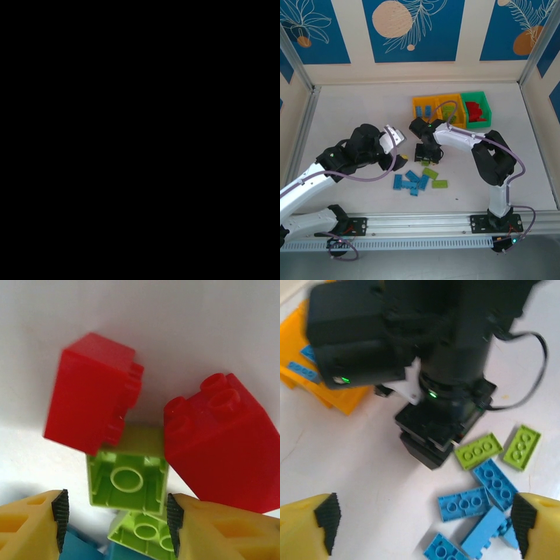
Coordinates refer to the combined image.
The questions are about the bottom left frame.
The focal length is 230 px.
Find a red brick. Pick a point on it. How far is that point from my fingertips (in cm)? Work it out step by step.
Where the fingertips would meet: at (122, 502), depth ≈ 9.4 cm
Red brick: at (94, 394), depth ≈ 6.6 cm
Forward = object depth − fingertip depth = 6.6 − 9.4 = -2.8 cm
Right of the fingertips ≈ -0.8 cm
Down from the fingertips ≈ -4.1 cm
Straight-line distance = √(forward² + right² + down²) = √((-2.8)² + (-0.8)² + (-4.1)²) = 5.0 cm
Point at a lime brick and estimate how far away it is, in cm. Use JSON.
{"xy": [128, 481], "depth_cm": 9.5}
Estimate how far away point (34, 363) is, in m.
0.097
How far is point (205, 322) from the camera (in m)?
0.080
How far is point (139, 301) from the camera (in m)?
0.080
